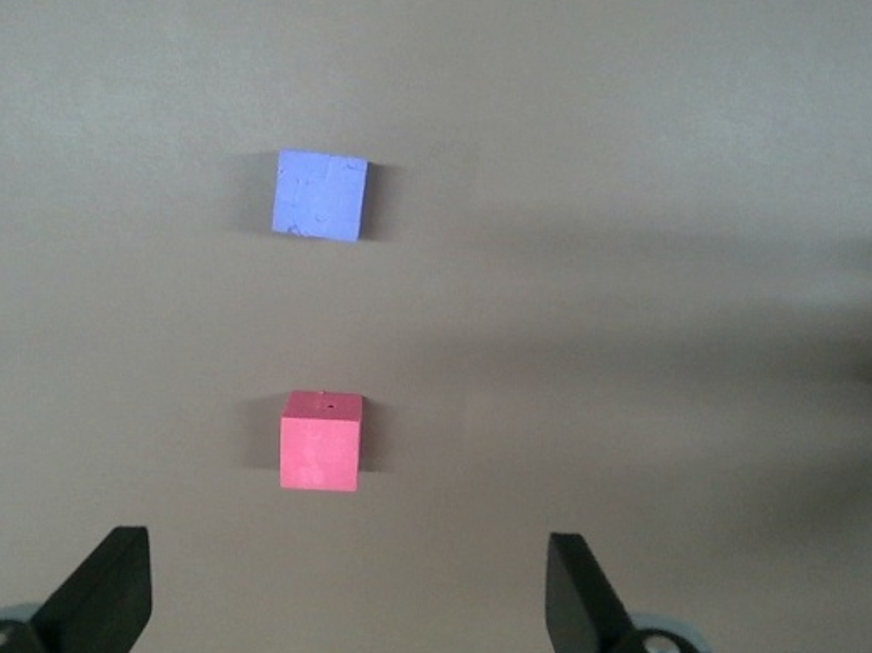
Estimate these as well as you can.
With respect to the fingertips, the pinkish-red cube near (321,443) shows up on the left side of the frame.
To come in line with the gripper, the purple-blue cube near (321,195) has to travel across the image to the right.
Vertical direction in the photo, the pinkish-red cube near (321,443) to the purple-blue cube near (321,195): up.
